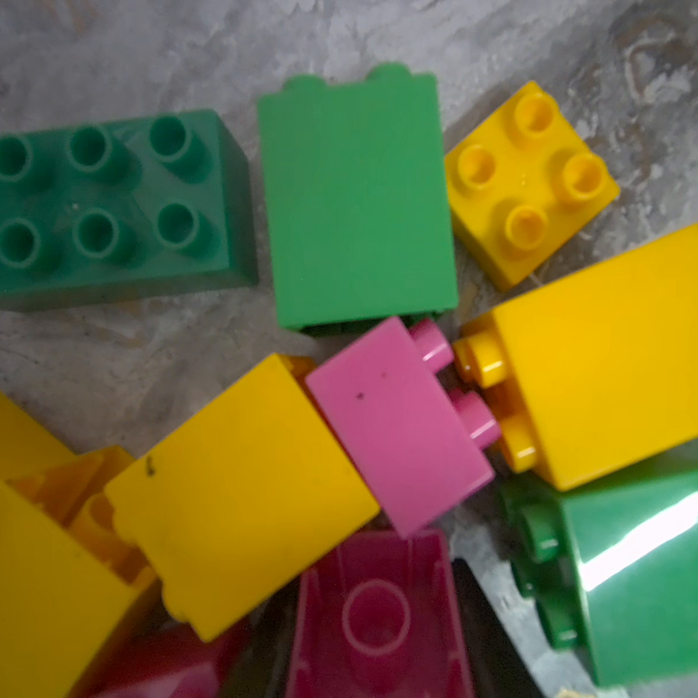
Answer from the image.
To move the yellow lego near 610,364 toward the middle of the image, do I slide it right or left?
left

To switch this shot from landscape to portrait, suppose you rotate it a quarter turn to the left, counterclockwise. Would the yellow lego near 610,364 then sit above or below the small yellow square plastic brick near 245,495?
above

